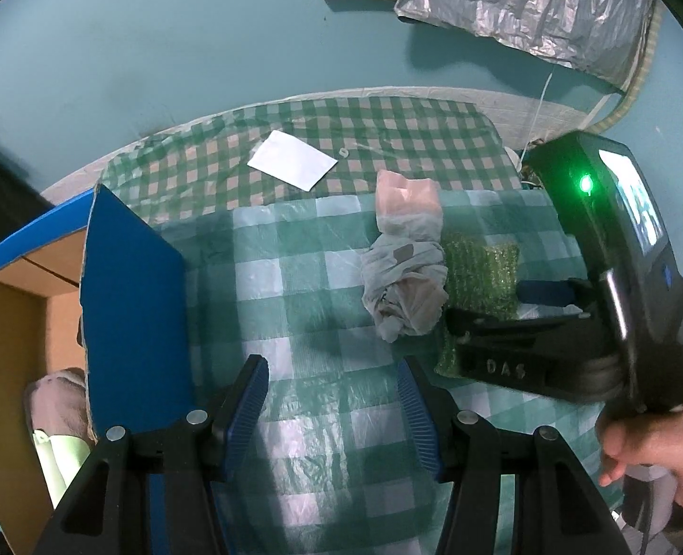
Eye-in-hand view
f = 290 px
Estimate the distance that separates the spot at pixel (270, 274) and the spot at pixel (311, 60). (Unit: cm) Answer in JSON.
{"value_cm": 61.6}
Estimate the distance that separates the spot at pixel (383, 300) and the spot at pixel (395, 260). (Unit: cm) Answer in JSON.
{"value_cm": 2.5}
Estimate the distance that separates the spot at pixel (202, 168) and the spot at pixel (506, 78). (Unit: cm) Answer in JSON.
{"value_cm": 93.1}
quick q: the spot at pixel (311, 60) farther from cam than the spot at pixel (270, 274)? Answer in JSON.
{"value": true}
